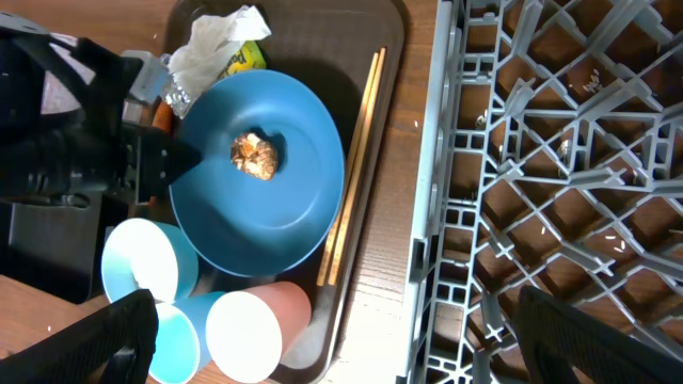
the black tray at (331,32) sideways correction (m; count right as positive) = -0.009
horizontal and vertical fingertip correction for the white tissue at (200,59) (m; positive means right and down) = [-0.159, -0.044]
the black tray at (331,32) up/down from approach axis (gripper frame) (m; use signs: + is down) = -0.071
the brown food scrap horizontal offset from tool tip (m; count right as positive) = -0.092
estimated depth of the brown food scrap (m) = 0.364
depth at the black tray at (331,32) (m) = 0.361
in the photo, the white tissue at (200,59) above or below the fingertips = above
